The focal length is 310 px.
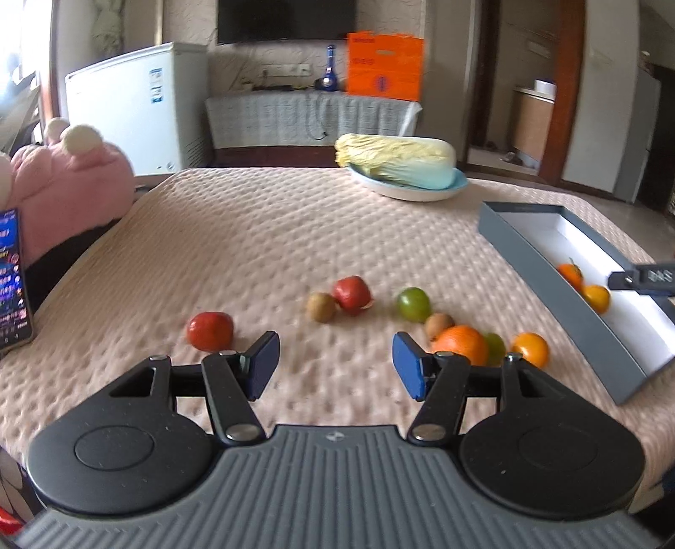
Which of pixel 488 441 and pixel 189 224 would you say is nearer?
pixel 488 441

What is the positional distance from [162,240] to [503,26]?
12.818 ft

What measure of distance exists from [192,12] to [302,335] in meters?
2.44

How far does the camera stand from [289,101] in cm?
158.8

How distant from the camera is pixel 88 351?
197mm

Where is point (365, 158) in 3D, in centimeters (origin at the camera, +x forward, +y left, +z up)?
(48.7, -4.7, 17.1)

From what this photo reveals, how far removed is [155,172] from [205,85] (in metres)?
0.69

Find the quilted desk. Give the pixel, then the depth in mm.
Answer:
(262, 237), 361 mm

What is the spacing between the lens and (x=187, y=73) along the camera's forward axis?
4.643ft

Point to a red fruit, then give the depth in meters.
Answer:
(210, 330), 0.205 meters

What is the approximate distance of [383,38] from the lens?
135.2cm

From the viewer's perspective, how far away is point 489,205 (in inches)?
15.13

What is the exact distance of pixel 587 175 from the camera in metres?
2.18

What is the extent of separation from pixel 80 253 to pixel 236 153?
5.454ft

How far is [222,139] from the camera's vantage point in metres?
1.73

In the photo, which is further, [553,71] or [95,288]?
[553,71]

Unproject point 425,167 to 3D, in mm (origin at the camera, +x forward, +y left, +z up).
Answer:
(463, -139, 152)

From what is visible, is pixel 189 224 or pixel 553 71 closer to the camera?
pixel 189 224

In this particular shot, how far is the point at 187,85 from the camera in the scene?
1461 millimetres
